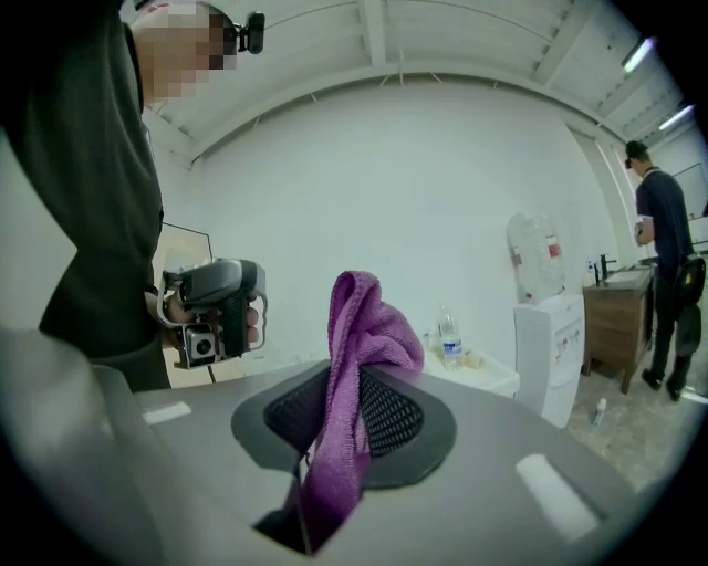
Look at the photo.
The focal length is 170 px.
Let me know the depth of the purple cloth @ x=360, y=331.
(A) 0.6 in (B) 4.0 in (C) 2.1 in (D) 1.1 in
B
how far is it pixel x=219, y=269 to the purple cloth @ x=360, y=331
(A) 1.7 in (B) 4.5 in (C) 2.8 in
B
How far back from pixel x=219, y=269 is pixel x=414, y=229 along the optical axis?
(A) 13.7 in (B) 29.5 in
B
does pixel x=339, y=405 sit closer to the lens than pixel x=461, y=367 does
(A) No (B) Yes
B
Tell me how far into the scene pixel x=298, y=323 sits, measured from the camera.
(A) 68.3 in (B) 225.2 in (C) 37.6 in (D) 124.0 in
C
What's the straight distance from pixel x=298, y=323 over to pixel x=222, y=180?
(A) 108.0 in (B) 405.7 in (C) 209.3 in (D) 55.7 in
D
